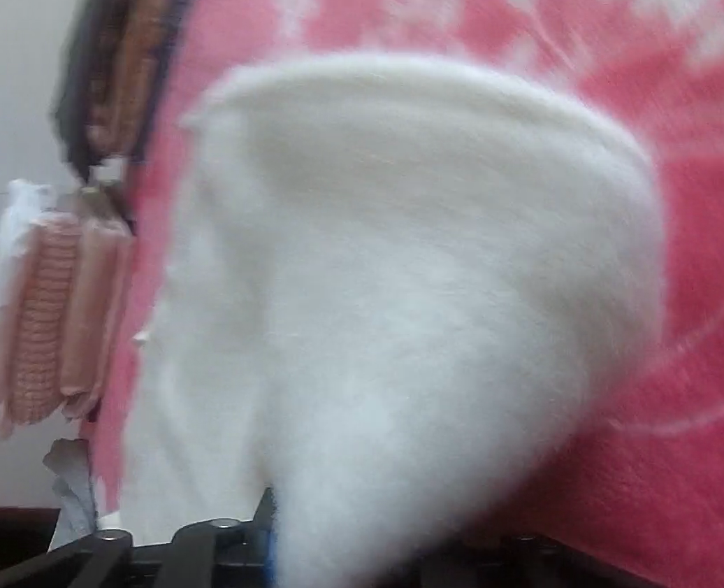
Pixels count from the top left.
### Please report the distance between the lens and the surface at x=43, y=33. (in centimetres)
approx. 110.6 centimetres

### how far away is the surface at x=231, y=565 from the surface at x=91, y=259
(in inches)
approx. 21.4 inches

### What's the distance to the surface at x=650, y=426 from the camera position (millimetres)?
approx. 88 millimetres

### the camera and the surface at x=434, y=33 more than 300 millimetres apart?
nope

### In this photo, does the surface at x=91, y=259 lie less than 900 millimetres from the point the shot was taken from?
yep

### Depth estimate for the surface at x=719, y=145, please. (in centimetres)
approx. 8.1 centimetres

